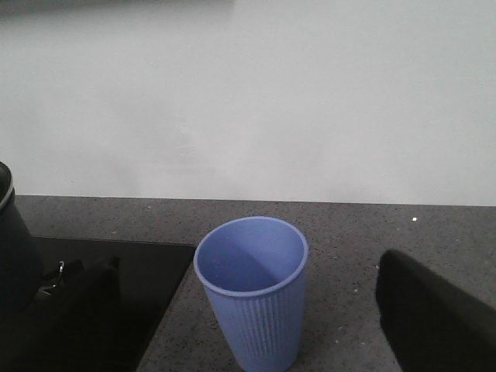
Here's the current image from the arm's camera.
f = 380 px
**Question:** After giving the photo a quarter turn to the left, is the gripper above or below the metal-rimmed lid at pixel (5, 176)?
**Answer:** above

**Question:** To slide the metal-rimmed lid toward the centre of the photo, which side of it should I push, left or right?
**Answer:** left

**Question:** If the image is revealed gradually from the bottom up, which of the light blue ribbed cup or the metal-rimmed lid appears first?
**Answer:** the light blue ribbed cup

